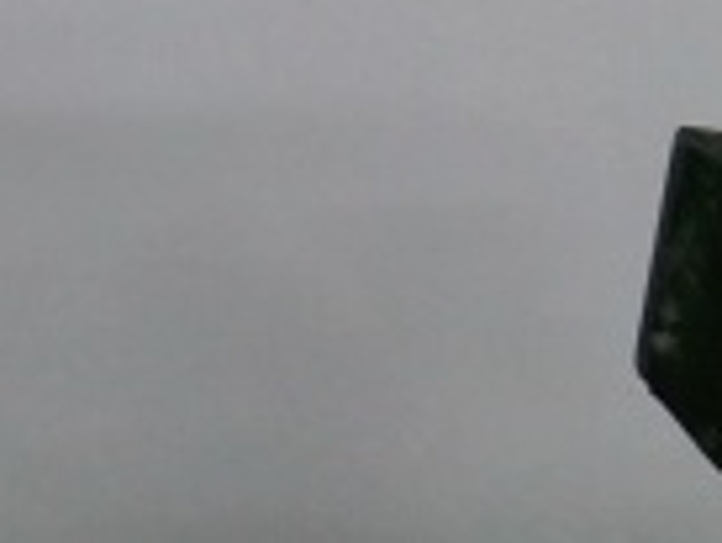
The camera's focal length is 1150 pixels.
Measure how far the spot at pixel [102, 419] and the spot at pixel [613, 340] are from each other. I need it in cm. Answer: 7.6cm
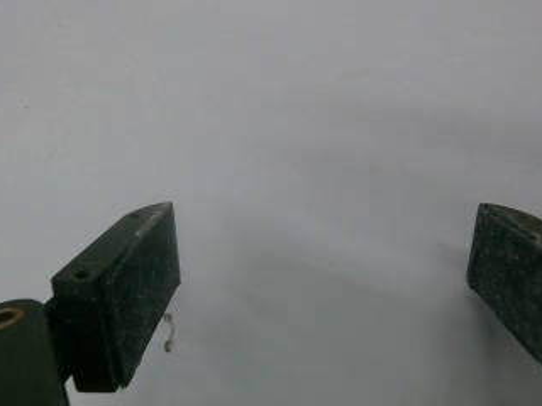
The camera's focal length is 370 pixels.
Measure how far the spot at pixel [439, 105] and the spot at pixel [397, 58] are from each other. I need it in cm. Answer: 2.8cm
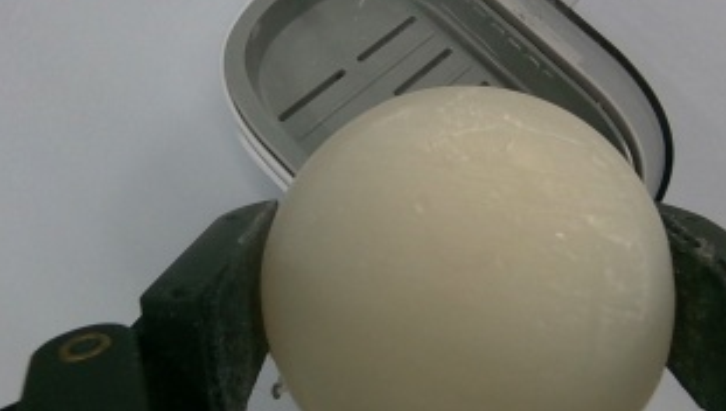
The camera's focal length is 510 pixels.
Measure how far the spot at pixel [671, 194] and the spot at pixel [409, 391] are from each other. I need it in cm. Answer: 14.3cm
